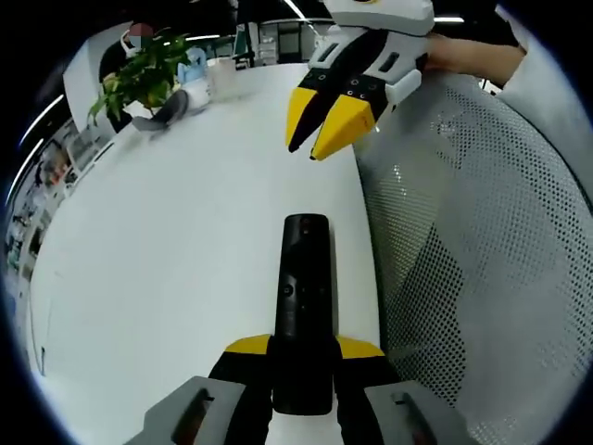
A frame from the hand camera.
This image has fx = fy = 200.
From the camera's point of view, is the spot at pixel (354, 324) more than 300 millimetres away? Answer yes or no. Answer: No
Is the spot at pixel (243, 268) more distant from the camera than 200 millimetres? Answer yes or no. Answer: No
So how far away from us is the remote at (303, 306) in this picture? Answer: Roughly 114 millimetres
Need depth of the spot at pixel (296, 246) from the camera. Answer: Roughly 132 millimetres
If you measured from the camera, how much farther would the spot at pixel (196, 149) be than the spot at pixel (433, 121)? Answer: Roughly 130 millimetres
